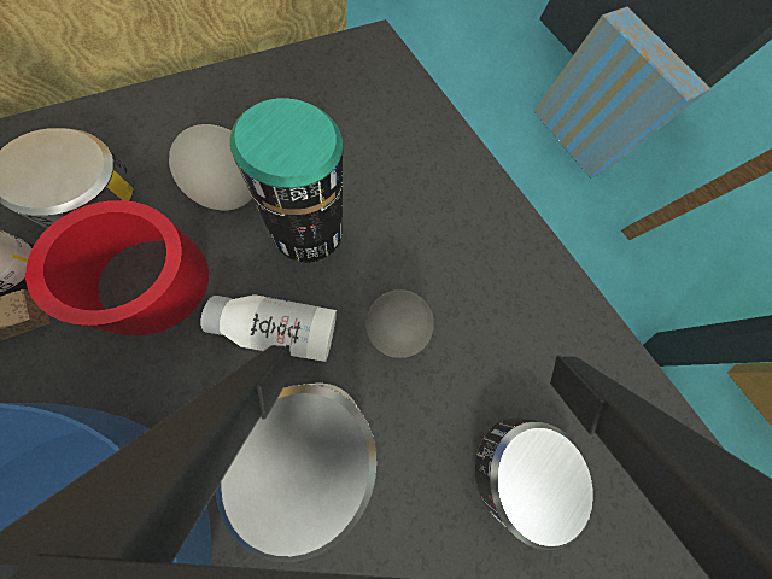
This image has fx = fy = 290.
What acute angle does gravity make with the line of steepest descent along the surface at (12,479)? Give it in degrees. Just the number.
90

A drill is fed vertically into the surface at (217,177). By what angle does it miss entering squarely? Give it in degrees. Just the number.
52

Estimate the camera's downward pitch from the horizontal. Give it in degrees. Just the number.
71

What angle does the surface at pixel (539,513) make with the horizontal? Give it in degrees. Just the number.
0

